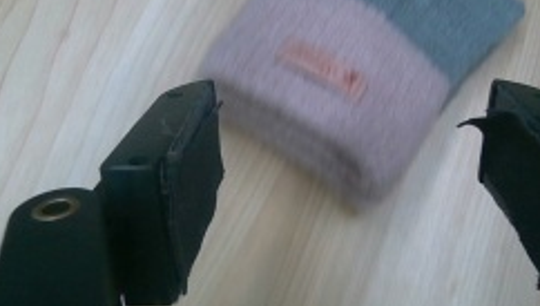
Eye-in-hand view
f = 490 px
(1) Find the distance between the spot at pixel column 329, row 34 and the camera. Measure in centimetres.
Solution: Looks like 17 cm.
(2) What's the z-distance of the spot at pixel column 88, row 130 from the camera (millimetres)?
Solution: About 195 mm from the camera.
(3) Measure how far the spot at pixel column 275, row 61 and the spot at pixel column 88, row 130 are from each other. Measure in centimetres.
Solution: 8 cm
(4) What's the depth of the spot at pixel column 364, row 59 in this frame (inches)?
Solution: Depth: 6 in.
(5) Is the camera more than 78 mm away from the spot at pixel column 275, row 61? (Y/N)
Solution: Y
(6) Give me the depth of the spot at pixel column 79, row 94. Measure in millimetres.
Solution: 199 mm, roughly.
